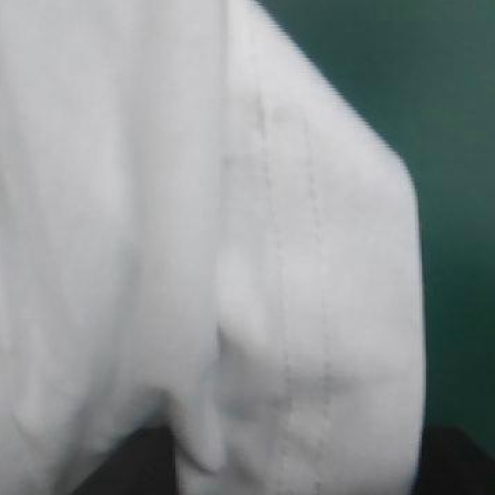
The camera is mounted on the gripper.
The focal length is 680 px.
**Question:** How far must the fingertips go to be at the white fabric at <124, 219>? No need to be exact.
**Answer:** Close to 5 cm.

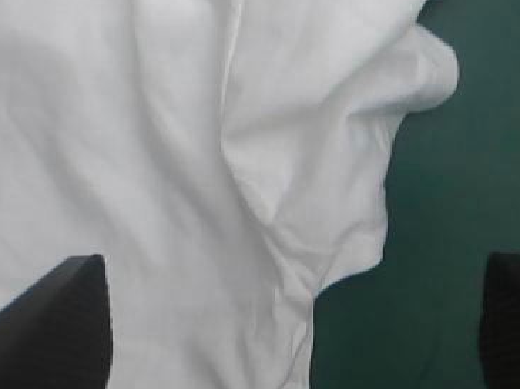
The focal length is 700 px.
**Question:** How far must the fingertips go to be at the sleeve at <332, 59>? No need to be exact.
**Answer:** Close to 18 cm.

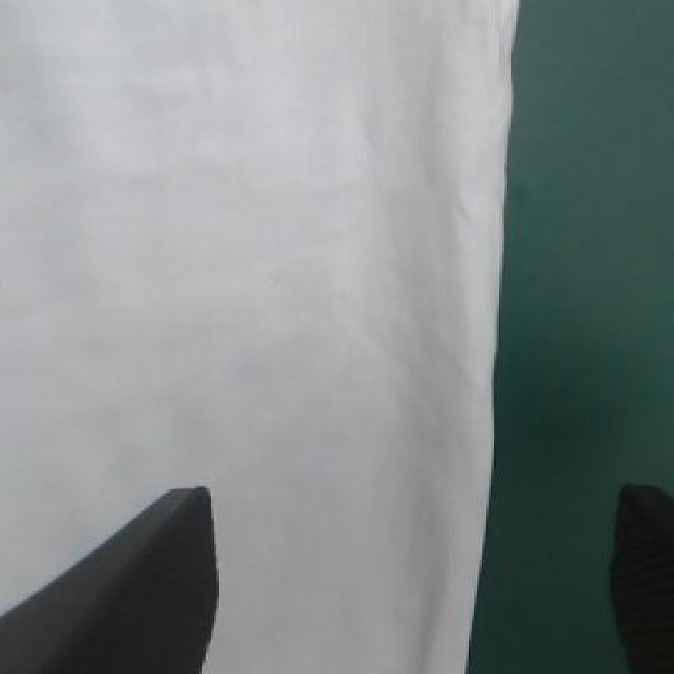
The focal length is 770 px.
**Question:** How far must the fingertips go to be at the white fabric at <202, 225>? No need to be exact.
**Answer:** Close to 9 cm.

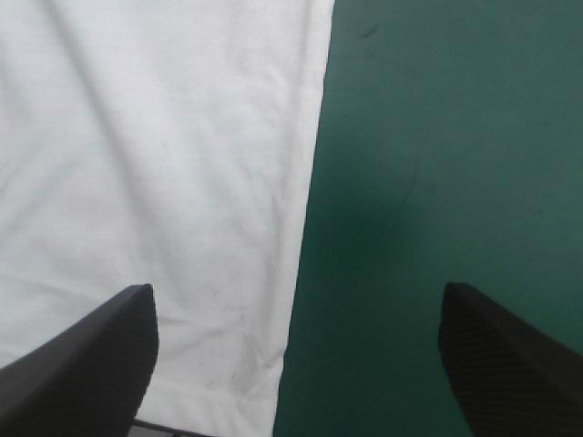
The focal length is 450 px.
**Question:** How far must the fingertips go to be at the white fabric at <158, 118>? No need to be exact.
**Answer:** Close to 13 cm.

